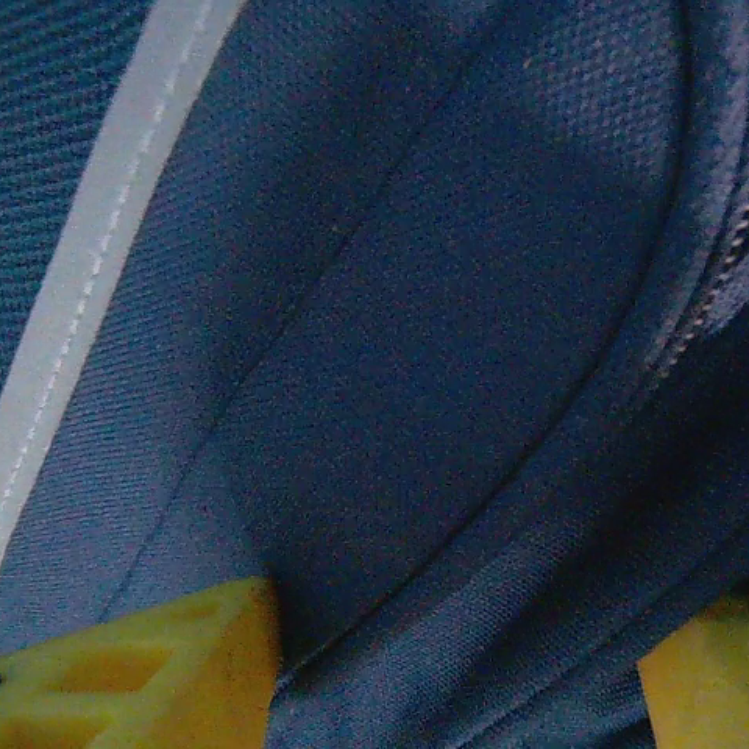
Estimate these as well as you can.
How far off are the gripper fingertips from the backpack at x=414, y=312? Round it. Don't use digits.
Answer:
two inches
